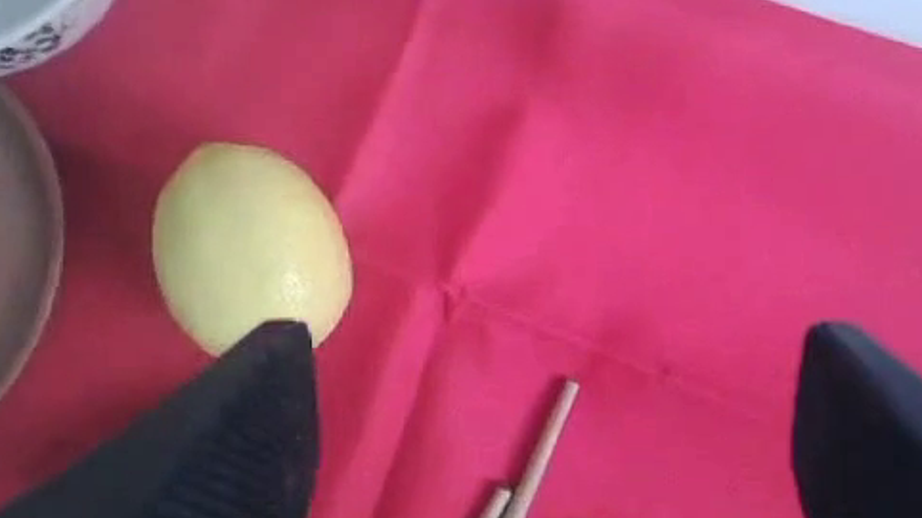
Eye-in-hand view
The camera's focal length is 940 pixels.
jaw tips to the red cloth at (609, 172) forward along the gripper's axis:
0.197 m
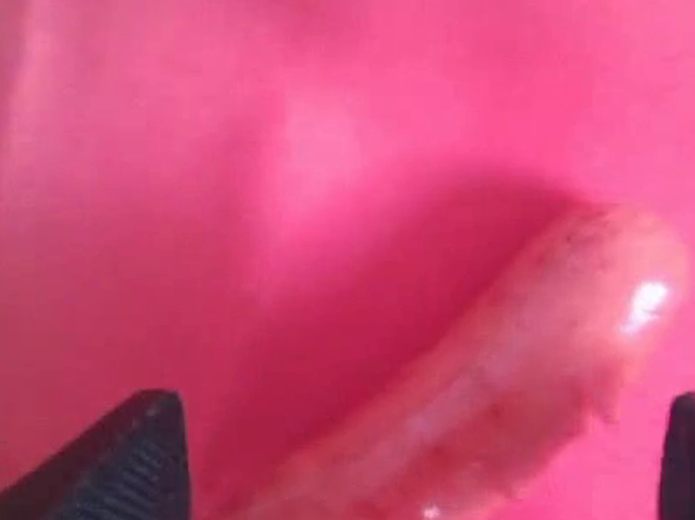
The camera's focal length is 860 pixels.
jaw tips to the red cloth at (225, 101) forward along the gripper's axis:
0.047 m
